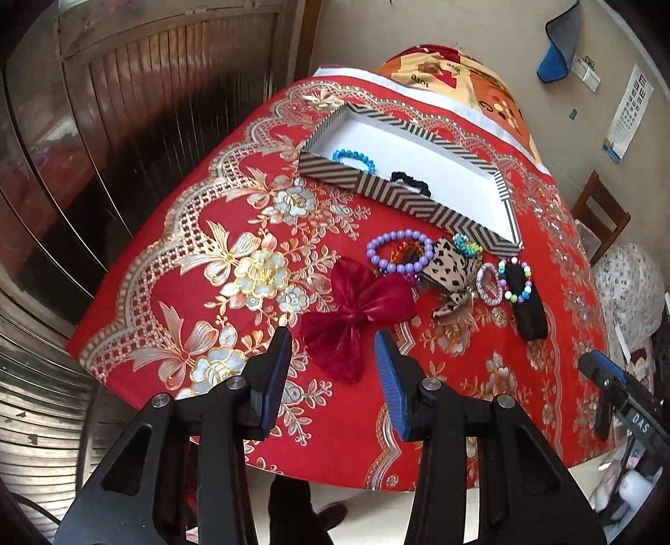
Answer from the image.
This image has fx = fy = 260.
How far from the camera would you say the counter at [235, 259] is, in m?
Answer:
Around 0.243 m.
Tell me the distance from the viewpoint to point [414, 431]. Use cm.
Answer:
Around 6.5 cm.
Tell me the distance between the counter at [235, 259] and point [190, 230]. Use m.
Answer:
Around 0.068 m.
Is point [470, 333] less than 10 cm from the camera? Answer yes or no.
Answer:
No.
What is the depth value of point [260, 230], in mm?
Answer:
Around 266 mm.
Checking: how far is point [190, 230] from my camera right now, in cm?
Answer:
Around 25.0 cm.
